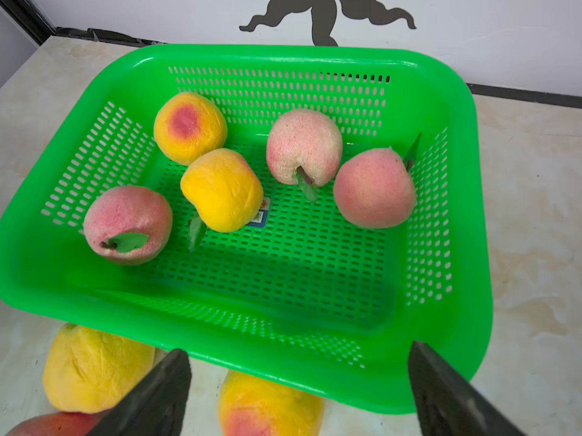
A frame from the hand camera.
Prompt: How far should I advance the hand so its fingertips are level with the green basket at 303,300 in centimeters? Answer in JSON.
Response: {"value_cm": 13.8}

Prompt: How much left-right adjustment before the fingers are lined up with the pink peach at 305,137 in centimeters? Answer in JSON. Count right as positive.
Response: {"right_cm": 0.5}

Prompt: how far do I still have to push forward to be even with the pink peach at 305,137
Use centimeters. Answer in JSON.
Response: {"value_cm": 19.9}

Prompt: Can you confirm the red-spotted peach at 128,220 lies to the right of the end effector? Answer in JSON.
Response: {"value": false}

Prompt: Estimate the left/right move needed to align the gripper with the green basket. Use centimeters. Answer in JSON. Count right as positive.
Response: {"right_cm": 0.3}

Prompt: Along the approach vector, what's the offset from the TCP to the red-spotted peach at 128,220 in centimeters? Answer in JSON.
Response: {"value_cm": 15.5}

Prompt: how far is the pink peach at 305,137 off the gripper line vertically in the hand cam
Use centimeters. Answer in JSON. Count up as positive.
Response: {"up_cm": 2.8}

